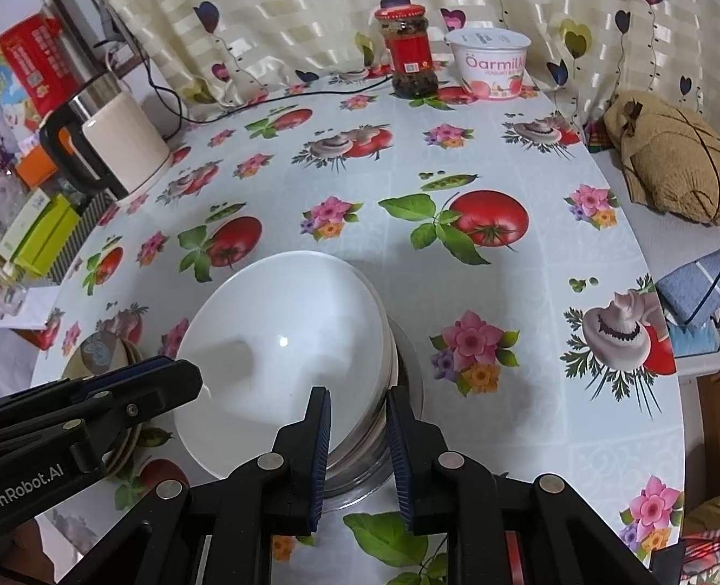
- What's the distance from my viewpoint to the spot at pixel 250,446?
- Approximately 14.3 centimetres
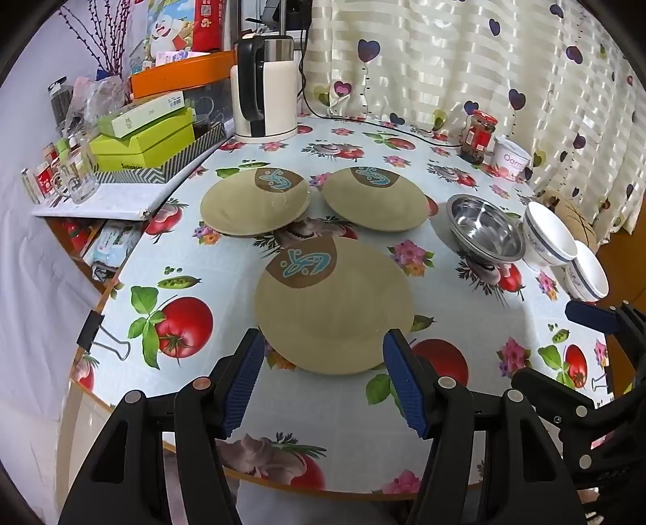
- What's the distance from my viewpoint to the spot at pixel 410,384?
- Approximately 7.7 centimetres
